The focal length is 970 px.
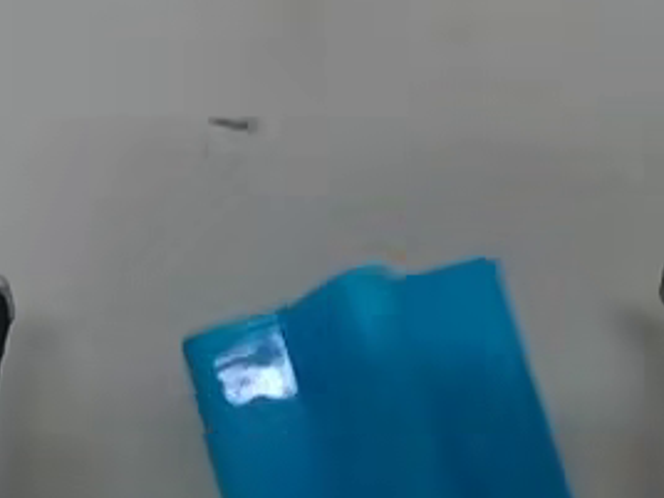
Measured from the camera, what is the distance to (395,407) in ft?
0.288

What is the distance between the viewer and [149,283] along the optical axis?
4.38 inches

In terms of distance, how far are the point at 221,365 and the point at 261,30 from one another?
50 mm

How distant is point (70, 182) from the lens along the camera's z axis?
4.49 inches

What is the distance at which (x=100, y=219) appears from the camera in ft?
0.371

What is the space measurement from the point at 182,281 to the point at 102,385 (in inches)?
0.59

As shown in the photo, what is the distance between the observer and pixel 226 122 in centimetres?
11.9

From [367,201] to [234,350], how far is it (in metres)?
0.033

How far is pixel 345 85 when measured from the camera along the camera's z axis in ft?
0.400

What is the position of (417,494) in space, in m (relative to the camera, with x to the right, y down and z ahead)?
(0.007, 0.022, 0.087)

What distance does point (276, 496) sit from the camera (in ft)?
0.291

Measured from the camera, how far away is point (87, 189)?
0.374ft

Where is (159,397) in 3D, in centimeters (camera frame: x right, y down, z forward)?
(-1.9, 1.6, 10.6)

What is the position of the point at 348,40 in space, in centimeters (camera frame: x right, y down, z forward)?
(0.2, -2.7, 12.4)

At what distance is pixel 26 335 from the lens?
107 mm
